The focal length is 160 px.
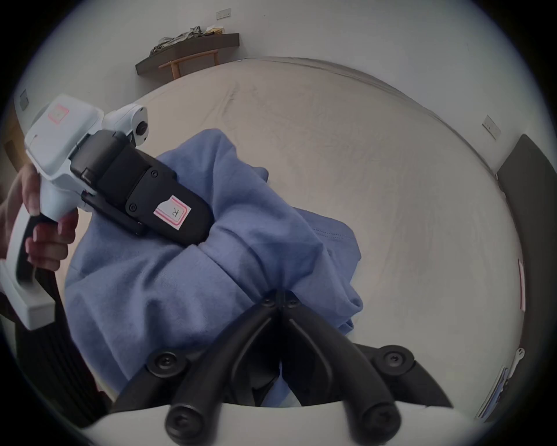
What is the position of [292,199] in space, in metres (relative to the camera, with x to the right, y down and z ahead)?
(0.014, -0.022, 0.155)

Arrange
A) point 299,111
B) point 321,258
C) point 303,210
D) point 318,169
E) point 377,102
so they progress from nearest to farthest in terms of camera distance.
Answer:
1. point 321,258
2. point 303,210
3. point 318,169
4. point 299,111
5. point 377,102

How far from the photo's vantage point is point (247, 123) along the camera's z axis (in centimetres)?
22.5

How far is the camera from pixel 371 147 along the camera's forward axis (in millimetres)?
214

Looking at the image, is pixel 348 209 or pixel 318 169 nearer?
pixel 348 209

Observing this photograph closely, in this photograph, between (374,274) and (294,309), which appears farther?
(374,274)

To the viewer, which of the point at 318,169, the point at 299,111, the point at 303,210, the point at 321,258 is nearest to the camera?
the point at 321,258

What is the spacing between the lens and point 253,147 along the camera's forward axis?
0.193 metres

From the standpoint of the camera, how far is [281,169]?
0.175 m

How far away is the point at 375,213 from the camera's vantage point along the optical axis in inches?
6.04

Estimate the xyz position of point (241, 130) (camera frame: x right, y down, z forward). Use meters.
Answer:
(-0.054, -0.136, 0.214)

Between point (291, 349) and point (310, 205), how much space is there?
12.0 cm

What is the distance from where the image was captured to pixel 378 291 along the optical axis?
4.58 inches

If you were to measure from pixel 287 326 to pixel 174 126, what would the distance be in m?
0.344

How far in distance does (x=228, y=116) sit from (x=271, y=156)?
0.141 m

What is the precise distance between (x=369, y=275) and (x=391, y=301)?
0.034 m

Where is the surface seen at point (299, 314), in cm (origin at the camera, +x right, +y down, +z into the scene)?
(1.1, 4.8, 7.7)

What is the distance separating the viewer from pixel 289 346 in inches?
2.92

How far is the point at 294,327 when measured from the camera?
7.1 cm

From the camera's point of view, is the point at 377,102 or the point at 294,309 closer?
the point at 294,309

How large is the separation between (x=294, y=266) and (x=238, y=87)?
46.7 centimetres

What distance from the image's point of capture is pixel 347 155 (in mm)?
196

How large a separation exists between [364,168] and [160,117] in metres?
0.428
